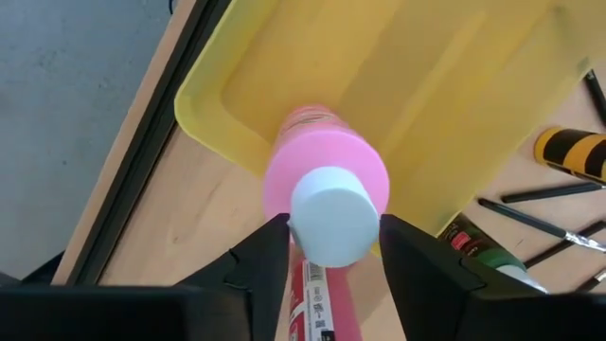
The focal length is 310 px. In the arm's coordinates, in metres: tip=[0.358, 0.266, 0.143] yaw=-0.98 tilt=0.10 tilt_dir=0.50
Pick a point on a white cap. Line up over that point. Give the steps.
White cap: pixel (330, 213)
Where the gripper would land: (334, 227)
Gap right in the image ≈ -0.002 m
Gap up in the image ≈ 0.011 m
Image right, in the arm's axes = (cos(yaw), sin(yaw)) = (cos(-0.98), sin(-0.98)) = (0.557, -0.830)
Image up, in the arm's axes = (-sin(yaw), cos(yaw)) = (0.830, 0.557)
Move = gap right · image right + gap up · image up = -0.002 · (0.557, -0.830) + 0.011 · (0.830, 0.557) = (0.008, 0.008) m
New position = tip + move = (0.358, 0.266) + (0.008, 0.008) = (0.366, 0.274) m
Distance to move = √(0.008² + 0.008²) = 0.011 m
Lined up to begin with (within 0.02 m)? 0.011 < 0.02, so yes
